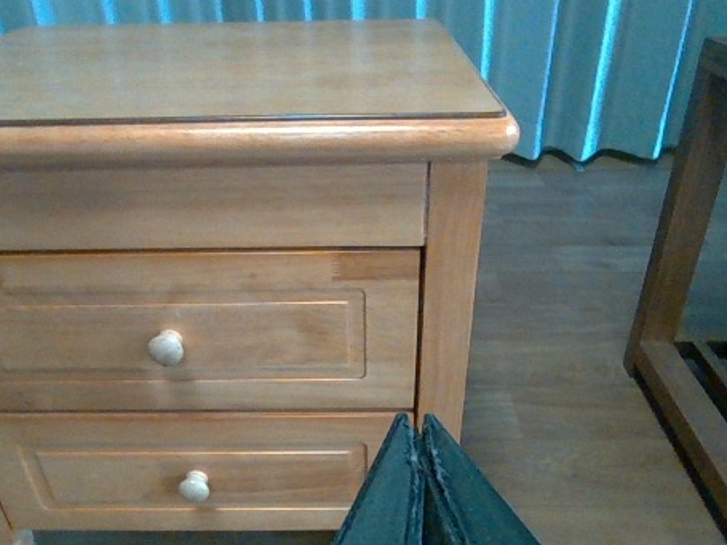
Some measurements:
is pixel (224, 448) nearer to camera compared to pixel (555, 194)
Answer: yes
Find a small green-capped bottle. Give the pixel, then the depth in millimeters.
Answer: no small green-capped bottle in view
Need the camera-distance difference: pixel (194, 314) minus pixel (459, 483). Measure in millimeters. No need to be exact. Just the number.
Answer: 378
depth of the knob seen at (163, 346)
Measure in millimeters. No need to be exact. Just the number.
Answer: 450
